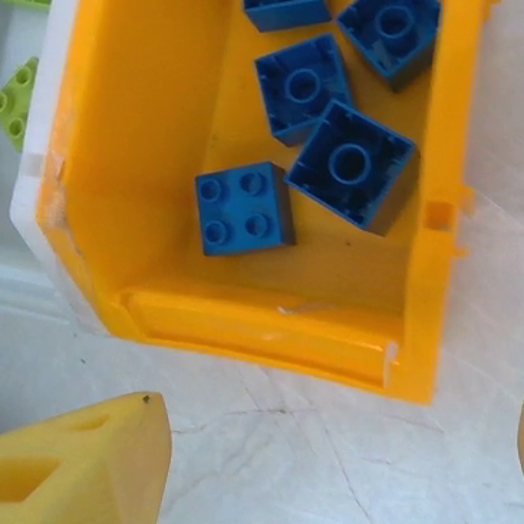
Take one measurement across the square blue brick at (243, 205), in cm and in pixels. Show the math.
Physical size ≈ 3.2 cm
Opposite edges: (237, 166), (250, 250)
Apparent size = sqrt((250 - 237)^2 + (250 - 166)^2) = 85 px
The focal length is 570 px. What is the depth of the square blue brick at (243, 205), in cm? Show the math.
Distance from the camera = focal length * physical size / apparent size = 570 * 3.2 / 85 = 21.5 cm
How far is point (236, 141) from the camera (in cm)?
23.7
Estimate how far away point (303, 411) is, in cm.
22.0
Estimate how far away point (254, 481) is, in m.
0.222
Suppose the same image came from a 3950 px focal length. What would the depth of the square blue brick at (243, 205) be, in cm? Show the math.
Distance from the camera = focal length * physical size / apparent size = 3950 * 3.2 / 85 = 148.7 cm
